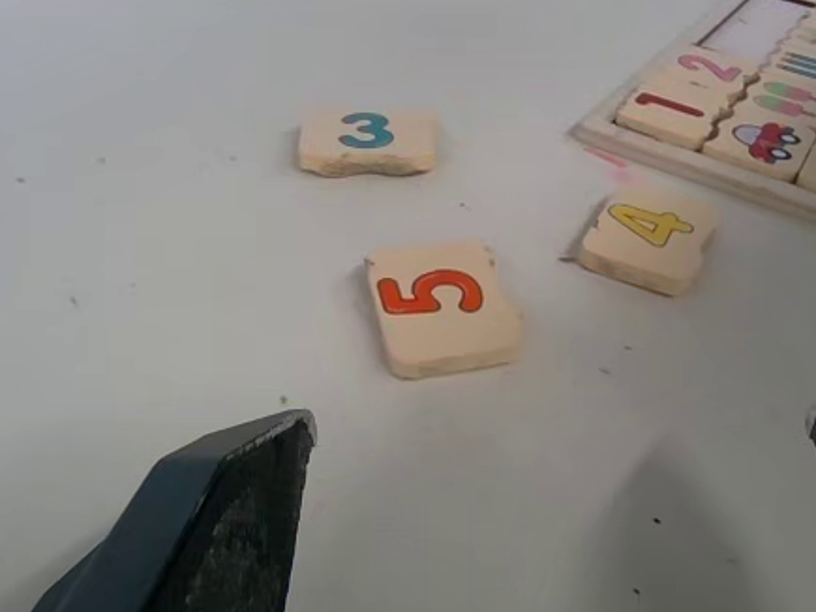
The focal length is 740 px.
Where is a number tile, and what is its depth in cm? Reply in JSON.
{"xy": [447, 316], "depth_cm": 15.1}
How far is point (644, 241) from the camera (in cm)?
17.8
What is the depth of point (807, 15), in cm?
33.2
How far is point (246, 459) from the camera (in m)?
0.080
